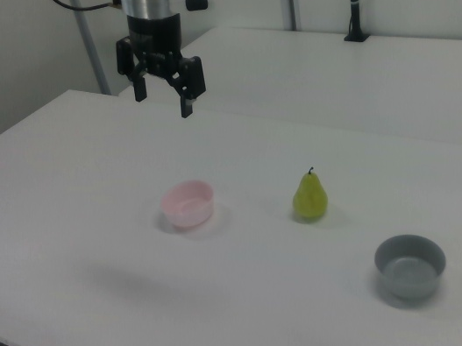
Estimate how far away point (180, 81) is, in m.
0.815
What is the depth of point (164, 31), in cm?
75.9
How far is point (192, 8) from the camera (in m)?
0.754
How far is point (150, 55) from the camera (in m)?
0.808
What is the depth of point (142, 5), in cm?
72.3
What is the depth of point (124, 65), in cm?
84.5
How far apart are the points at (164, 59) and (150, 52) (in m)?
0.030
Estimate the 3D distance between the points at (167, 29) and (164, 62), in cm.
6.0
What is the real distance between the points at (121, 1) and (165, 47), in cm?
8.6
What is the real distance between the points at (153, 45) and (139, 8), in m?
0.060
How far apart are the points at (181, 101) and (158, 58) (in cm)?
7.4
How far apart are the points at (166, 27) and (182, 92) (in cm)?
10.5
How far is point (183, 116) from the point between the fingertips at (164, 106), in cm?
4.8
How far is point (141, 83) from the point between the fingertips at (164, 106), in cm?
5.2
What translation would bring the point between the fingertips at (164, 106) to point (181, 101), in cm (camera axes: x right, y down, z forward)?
3.7, -0.5, -4.3
